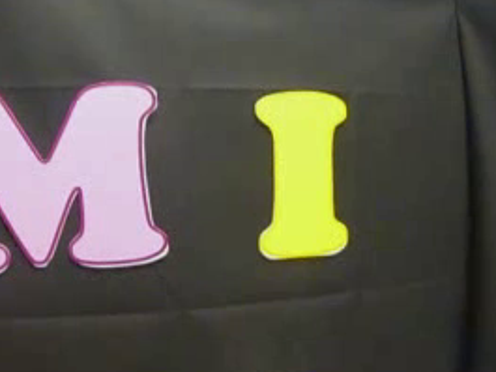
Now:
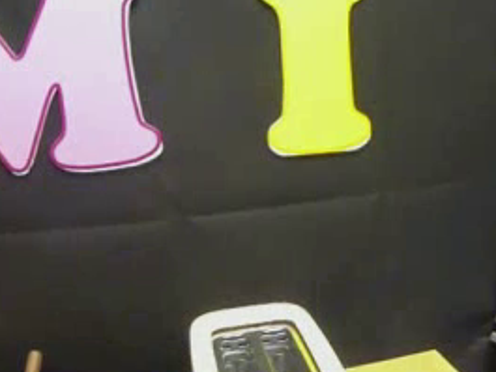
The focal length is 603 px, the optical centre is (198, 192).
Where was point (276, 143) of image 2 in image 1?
[266, 247]
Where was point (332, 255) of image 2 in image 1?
[312, 347]
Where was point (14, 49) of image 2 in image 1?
[41, 153]
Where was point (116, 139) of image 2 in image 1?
[128, 239]
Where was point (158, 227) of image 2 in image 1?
[161, 318]
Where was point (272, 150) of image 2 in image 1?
[262, 253]
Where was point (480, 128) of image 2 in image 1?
[442, 231]
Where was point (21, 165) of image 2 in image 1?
[42, 258]
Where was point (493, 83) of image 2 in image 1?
[454, 192]
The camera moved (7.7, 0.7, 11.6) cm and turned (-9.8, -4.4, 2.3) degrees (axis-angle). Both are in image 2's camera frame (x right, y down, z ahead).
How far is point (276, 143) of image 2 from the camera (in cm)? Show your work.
Match in image 1: (266, 247)
Lens distortion: too large to triangulate
Depth ~ 88.3 cm
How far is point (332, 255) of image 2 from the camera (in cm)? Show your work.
Match in image 1: (312, 347)
Lens distortion: too large to triangulate
Depth ~ 93.2 cm
